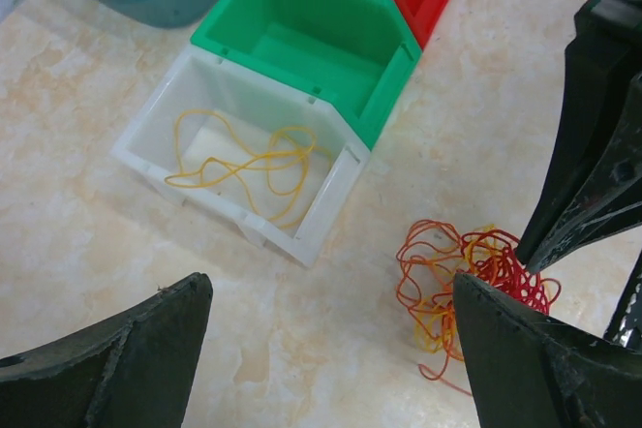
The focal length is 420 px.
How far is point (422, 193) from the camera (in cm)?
40.2
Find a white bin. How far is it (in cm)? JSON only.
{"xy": [207, 83], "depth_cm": 38.4}
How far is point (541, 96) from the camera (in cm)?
43.0
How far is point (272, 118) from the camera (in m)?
0.387
